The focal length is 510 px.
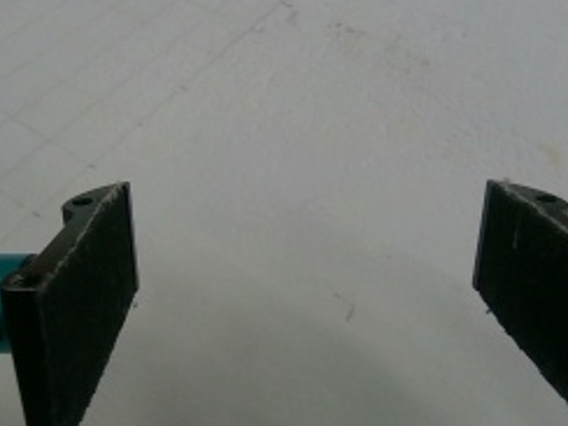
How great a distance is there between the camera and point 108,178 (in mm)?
161

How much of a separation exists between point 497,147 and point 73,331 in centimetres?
15.7

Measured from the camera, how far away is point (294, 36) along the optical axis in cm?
21.2

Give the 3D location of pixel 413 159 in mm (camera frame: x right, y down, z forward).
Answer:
(44, -18, 176)

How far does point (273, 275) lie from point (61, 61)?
0.125 metres

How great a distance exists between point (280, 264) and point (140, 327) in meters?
0.042

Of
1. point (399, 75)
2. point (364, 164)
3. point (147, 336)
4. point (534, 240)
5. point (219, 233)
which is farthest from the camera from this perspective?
point (399, 75)

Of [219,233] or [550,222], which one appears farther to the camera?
[219,233]

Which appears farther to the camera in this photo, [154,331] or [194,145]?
[194,145]

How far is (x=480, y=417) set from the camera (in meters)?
0.127

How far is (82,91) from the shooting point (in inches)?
7.22

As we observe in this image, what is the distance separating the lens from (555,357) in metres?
0.082

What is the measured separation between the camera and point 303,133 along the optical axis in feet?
0.587

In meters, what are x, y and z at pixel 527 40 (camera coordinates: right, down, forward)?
(0.105, -0.075, 0.222)

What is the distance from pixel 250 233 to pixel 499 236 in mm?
76

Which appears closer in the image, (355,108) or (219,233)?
(219,233)

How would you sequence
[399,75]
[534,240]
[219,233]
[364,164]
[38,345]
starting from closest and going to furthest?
[38,345], [534,240], [219,233], [364,164], [399,75]

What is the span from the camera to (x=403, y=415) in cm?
12.5

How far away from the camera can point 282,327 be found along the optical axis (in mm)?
136

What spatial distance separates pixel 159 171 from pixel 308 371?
0.260 ft

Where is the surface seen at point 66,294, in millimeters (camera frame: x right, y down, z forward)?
(-31, 12, 71)

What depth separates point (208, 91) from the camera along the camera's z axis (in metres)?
0.188
